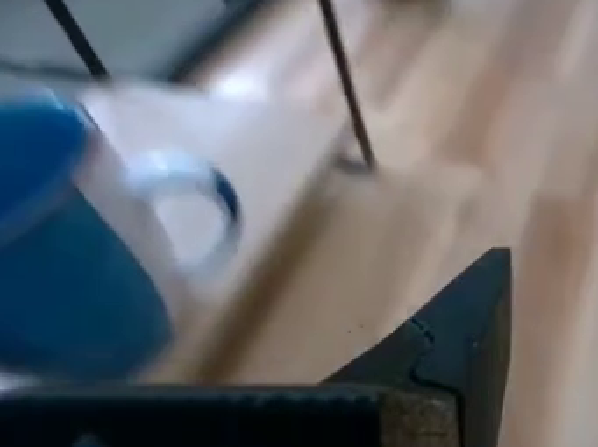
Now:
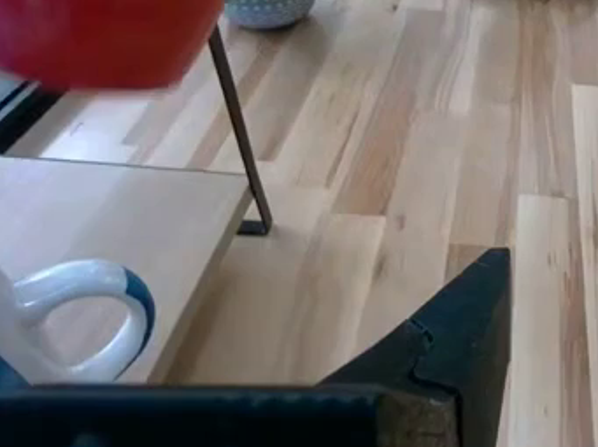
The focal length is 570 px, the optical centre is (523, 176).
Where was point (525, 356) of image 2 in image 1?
[595, 314]
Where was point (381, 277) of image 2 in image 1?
[467, 222]
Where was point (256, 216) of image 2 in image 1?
[359, 157]
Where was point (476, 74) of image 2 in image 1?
[588, 36]
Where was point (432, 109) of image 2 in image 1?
[539, 68]
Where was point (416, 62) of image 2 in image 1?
[530, 23]
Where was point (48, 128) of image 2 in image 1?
[209, 74]
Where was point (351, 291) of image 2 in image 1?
[436, 232]
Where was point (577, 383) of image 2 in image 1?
out of view
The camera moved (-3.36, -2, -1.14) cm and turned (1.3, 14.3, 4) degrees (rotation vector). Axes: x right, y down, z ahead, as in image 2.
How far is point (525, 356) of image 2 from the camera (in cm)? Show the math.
Same point in image 1: (595, 314)
Lens distortion: small
Corrected for the turn = (595, 314) rotated by (-1.3, -14.3, -4) degrees = (462, 327)
Parallax in x = 462 - 525 = -63 px
Pixels from centre = 462 - 523 = -61 px
Depth = (focal length · move right - pixels from centre · move ahead) / parallax = (570 · (-3.36) - (-61) · (-1.14)) / (-63) = (-1915.2 - 69.54) / (-63) = -1984.74 / (-63) = 31.5 cm
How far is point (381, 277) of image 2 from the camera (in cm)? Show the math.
Same point in image 1: (467, 222)
Lens distortion: small
Corrected for the turn = (467, 222) rotated by (-1.3, -14.3, -4) degrees = (320, 247)
Parallax in x = 320 - 381 = -61 px
Pixels from centre = 320 - 523 = -203 px
Depth = (focal length · move right - pixels from centre · move ahead) / parallax = (570 · (-3.36) - (-203) · (-1.14)) / (-61) = (-1915.2 - 231.42) / (-61) = -2146.62 / (-61) = 35.2 cm
